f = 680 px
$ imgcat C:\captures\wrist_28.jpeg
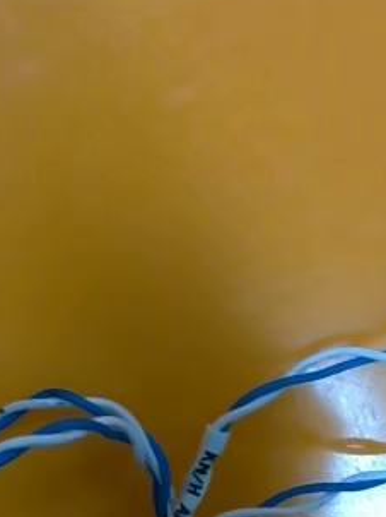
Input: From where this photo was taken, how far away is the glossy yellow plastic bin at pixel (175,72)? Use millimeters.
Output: 78 mm
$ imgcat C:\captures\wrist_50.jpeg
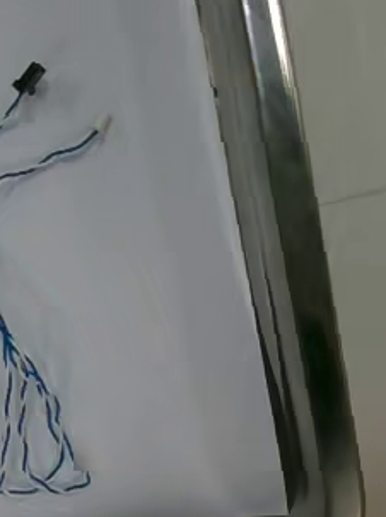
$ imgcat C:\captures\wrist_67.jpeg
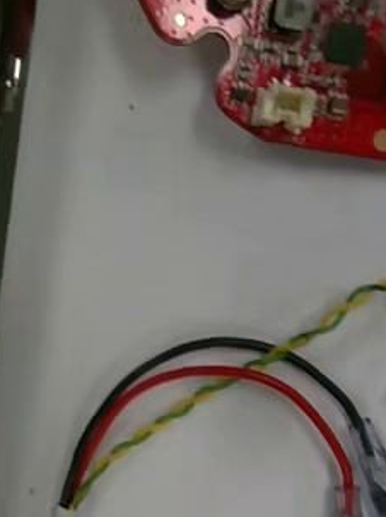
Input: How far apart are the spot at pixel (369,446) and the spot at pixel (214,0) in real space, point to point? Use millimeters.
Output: 84 mm
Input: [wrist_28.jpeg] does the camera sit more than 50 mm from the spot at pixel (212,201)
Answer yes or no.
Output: Yes
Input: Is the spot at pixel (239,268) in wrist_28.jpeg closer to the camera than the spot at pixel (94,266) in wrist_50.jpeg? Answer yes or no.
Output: Yes
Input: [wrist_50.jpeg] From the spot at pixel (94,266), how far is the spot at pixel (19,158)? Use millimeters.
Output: 45 mm
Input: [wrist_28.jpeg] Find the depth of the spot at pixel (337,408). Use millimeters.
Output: 90 mm
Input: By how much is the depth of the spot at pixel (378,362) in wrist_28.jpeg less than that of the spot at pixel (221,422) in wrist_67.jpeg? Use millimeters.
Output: 43 mm
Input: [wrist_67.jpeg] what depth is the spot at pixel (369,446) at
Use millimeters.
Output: 130 mm
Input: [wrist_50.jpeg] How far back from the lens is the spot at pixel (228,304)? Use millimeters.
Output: 234 mm
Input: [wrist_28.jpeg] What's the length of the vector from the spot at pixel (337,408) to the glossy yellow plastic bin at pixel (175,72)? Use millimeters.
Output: 47 mm
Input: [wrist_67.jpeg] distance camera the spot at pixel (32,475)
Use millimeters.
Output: 133 mm
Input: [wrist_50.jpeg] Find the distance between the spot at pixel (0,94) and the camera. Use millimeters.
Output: 237 mm
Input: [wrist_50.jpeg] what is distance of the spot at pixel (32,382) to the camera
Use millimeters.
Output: 237 mm
